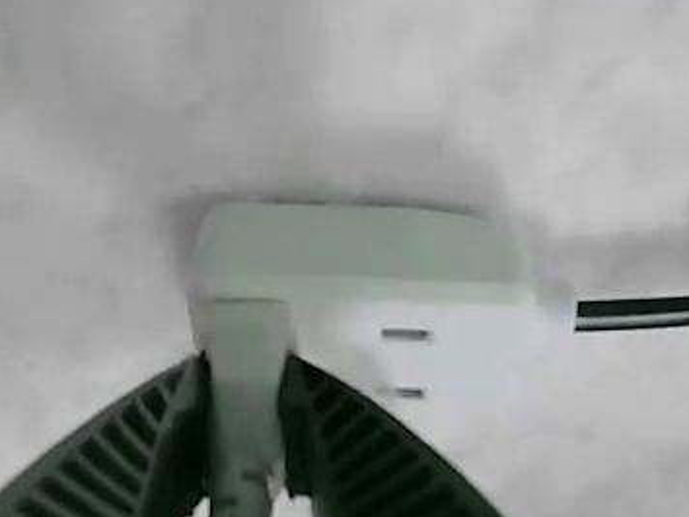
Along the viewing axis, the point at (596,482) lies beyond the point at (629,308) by 23 mm.
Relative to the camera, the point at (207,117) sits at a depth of 121 mm.
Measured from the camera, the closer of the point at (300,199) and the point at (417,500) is the point at (417,500).
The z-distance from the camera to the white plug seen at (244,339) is 123 mm.
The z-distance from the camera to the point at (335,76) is 117 mm.
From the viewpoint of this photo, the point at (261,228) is 128 mm away.
